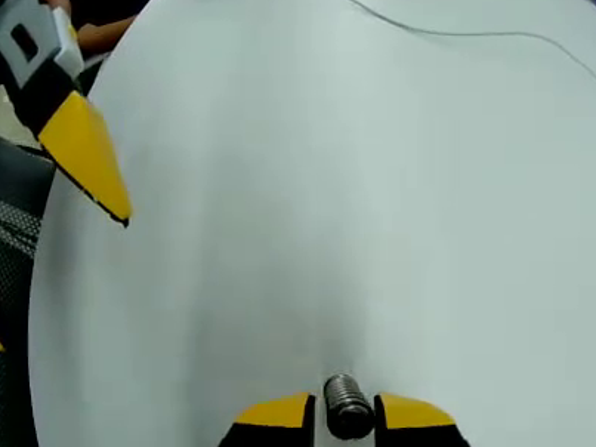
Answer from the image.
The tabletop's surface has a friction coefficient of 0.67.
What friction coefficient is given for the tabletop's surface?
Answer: The friction coefficient given is 0.67.
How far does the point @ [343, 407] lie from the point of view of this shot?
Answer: 89 mm.
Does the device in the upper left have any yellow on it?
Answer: Yes, its pointed end is mostly yellow.
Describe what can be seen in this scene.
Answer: A pale tabletop with a curved edge fills most of the view, with a thin cable running across its far side. Two yellow and black gripper fingertips are at the bottom, with a small ridged metal cylinder between them. Another yellow and black device reaches in from the upper left, with part of a person's arm or hand behind it.
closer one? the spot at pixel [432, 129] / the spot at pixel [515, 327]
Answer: I'd say the spot at pixel [515, 327].
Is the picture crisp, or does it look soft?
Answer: The picture looks somewhat soft, with little fine detail.
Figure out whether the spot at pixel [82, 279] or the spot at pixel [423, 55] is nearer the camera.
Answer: The spot at pixel [82, 279], it seems.
